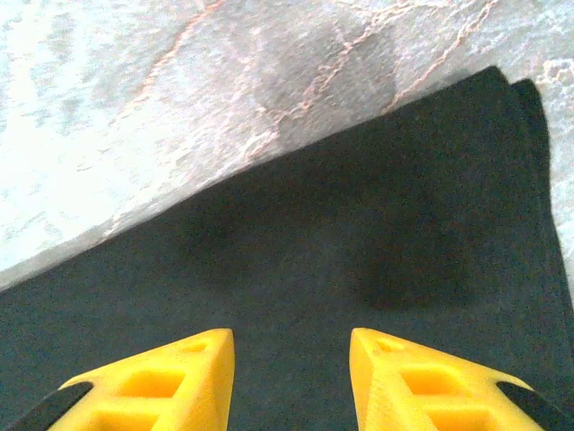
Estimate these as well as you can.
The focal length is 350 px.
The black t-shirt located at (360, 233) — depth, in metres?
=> 0.098m
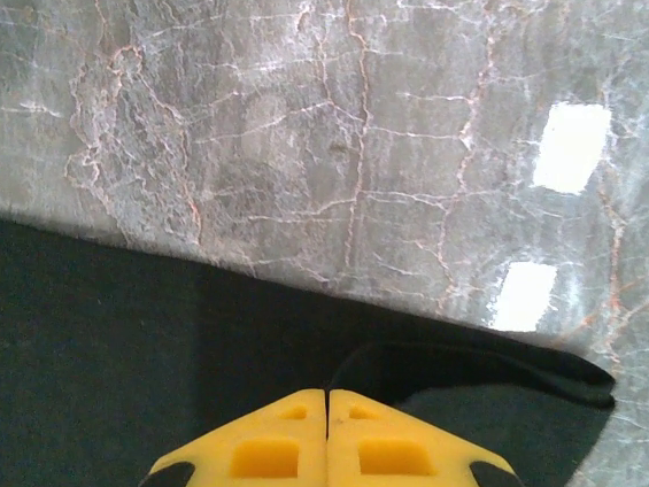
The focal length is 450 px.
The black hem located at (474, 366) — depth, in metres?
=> 0.153m
